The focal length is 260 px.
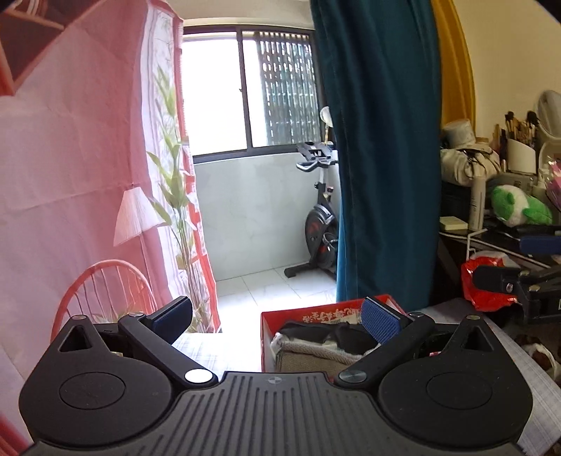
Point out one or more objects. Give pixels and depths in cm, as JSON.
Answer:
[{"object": "teal curtain", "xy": [379, 140], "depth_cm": 56.5}, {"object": "bottle", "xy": [478, 203], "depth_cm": 56.2}, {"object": "beige cloth", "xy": [309, 357], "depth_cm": 40.8}, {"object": "pink printed backdrop", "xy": [70, 158], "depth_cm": 36.1}, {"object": "red box", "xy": [309, 310], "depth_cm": 57.2}, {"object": "red bag", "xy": [488, 300], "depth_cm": 45.8}]

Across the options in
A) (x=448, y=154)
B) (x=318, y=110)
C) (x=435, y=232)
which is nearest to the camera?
(x=435, y=232)

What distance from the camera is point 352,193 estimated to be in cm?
61.5

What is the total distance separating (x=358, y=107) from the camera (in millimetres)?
551

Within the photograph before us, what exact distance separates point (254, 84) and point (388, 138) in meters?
1.968

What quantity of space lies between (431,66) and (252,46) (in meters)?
1.958

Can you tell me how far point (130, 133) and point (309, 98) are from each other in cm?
213.6

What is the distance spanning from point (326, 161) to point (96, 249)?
168.6cm

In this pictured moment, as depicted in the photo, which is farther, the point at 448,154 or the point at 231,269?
the point at 231,269

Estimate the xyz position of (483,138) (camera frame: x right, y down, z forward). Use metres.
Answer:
(0.815, -0.382, 0.731)

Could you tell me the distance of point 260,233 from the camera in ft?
7.531

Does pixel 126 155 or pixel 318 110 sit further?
pixel 318 110

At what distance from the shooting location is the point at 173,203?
2.824 ft

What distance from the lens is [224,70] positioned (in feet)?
6.448

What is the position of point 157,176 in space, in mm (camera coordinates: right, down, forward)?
(-369, -185, 743)

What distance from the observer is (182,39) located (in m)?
0.885

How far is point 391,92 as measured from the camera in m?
0.496

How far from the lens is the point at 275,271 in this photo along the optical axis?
7.689 feet
